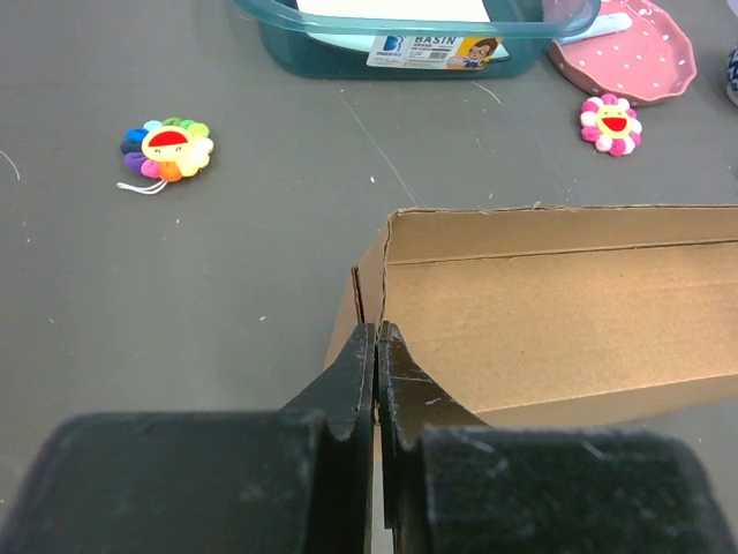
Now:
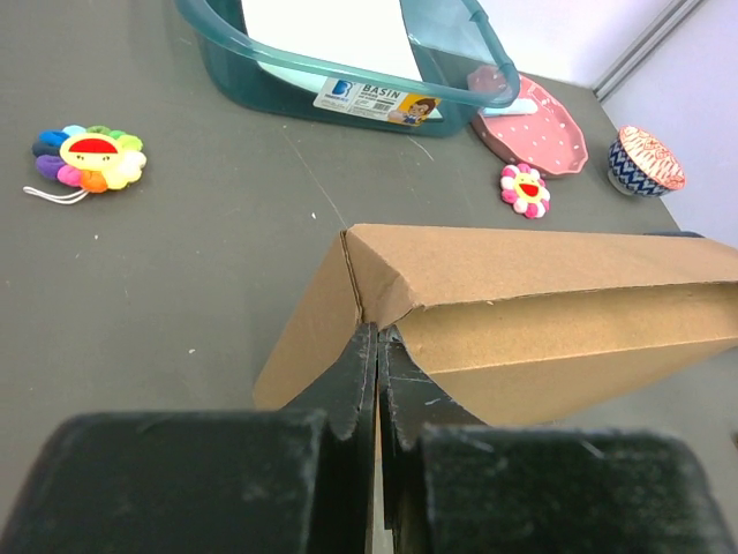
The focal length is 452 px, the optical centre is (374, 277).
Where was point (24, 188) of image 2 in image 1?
[117, 184]
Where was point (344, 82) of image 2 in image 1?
[394, 37]
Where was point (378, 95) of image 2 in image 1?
[432, 44]
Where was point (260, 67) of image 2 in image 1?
[310, 37]
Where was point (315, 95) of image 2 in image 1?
[367, 54]
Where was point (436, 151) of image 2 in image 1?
[505, 93]
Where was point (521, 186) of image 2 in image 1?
[605, 121]
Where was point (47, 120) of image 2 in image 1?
[131, 119]
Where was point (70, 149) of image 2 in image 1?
[149, 144]
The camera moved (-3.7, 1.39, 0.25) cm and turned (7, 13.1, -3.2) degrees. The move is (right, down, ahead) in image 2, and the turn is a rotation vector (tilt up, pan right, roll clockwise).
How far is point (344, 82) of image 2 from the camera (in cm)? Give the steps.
In image 1: (394, 37)
Lens distortion: small
Without the rotation = (394, 37) rotated by (-7, -13.1, 3.2) degrees = (303, 100)
Shift in x = 303 - 344 = -41 px
Pixels from centre = 303 - 374 = -71 px
Depth = (focal length × move right - pixels from centre × move ahead) / shift = (452 × (-3.7) - (-71) × 0.25) / (-41) = (-1672.4 - (-17.75)) / (-41) = -1654.65 / (-41) = 40.4 cm
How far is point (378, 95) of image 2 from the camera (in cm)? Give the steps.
In image 1: (432, 44)
Lens distortion: small
Without the rotation = (432, 44) rotated by (-7, -13.1, 3.2) degrees = (339, 112)
Shift in x = 339 - 378 = -39 px
Pixels from centre = 339 - 374 = -35 px
Depth = (focal length × move right - pixels from centre × move ahead) / shift = (452 × (-3.7) - (-35) × 0.25) / (-39) = (-1672.4 - (-8.75)) / (-39) = -1663.65 / (-39) = 42.7 cm
